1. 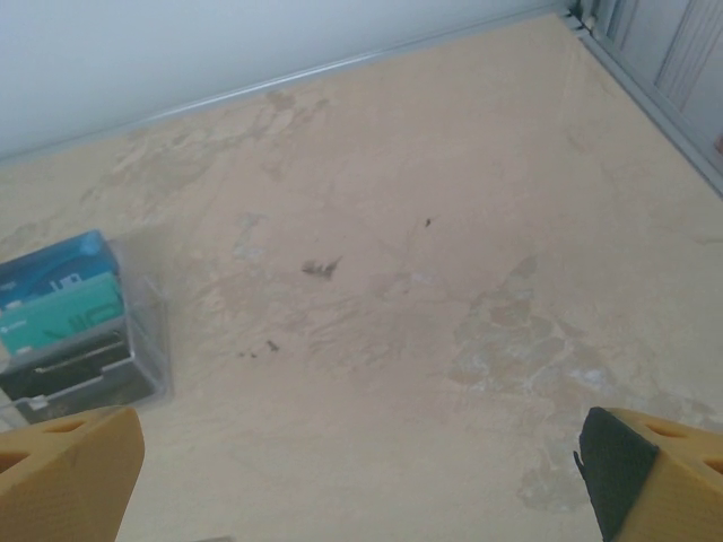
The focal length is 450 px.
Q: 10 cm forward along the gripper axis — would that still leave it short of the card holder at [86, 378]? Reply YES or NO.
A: YES.
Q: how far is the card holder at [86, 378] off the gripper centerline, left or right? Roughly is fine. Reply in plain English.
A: The sideways correction needed to align the end effector with the card holder at [86, 378] is 19 cm to the left.
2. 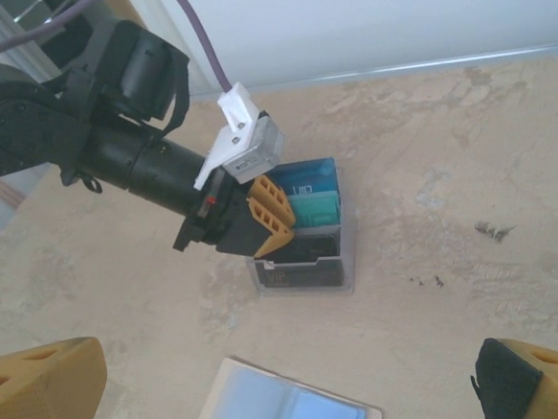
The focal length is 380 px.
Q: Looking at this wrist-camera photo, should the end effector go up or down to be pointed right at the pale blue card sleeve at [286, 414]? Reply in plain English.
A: To point right at the pale blue card sleeve at [286, 414], the image-frame shift for the gripper is down.
